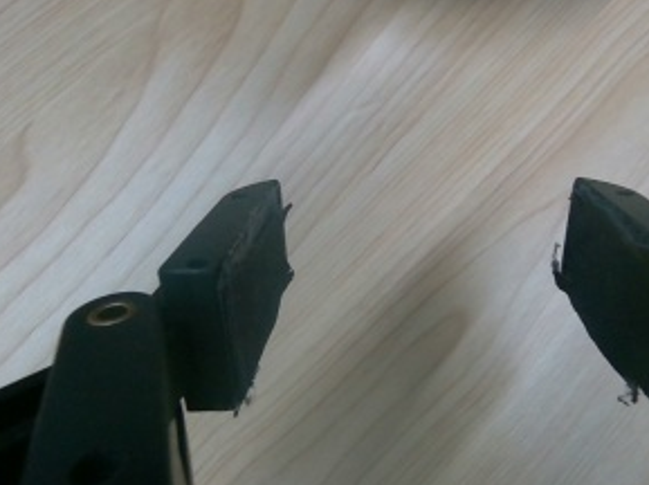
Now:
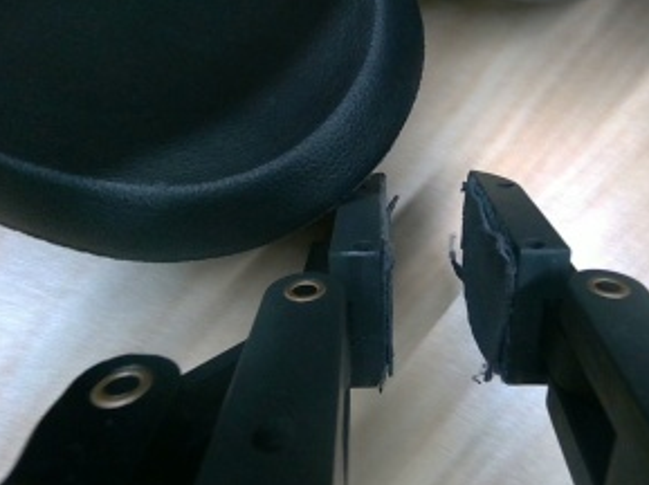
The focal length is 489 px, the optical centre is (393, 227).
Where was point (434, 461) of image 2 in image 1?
[567, 81]
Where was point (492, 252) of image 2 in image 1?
on the gripper
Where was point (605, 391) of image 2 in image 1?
on the gripper
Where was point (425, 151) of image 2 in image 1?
out of view
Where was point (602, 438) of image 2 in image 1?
on the gripper
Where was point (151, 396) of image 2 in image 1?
on the gripper
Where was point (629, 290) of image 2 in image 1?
on the gripper
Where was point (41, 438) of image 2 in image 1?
on the gripper
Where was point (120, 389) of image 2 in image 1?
on the gripper
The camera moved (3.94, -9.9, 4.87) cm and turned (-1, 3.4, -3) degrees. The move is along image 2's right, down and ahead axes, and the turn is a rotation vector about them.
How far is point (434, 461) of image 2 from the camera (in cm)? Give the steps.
Match in image 1: (567, 81)
Lens distortion: small
Corrected for the turn = (567, 81) rotated by (1, -3.4, 3) degrees = (543, 83)
Disparity in y = 83 - 461 = -378 px
Pixels from centre = 83 - 227 = -144 px
Depth = (focal length * move down - pixels from centre * move ahead) / disparity = (489 * (-9.9) - (-144) * 4.87) / (-378) = (-4841.1 - (-701.28)) / (-378) = -4139.82 / (-378) = 11.0 cm
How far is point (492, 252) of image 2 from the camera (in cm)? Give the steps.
Match in image 1: it moves with the camera, so can't triangulate
Depth: about 8.2 cm
